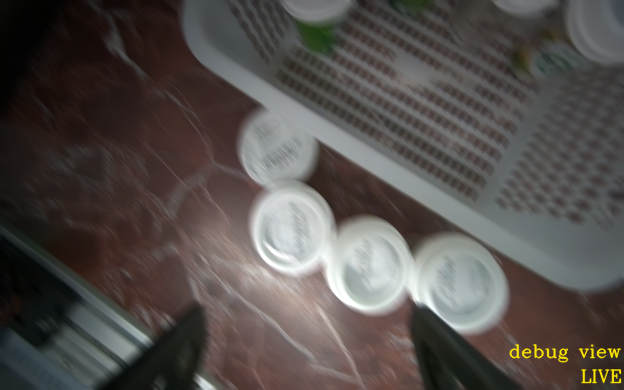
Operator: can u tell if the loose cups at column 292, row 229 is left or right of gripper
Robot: left
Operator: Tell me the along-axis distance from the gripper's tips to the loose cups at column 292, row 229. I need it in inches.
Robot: 3.8
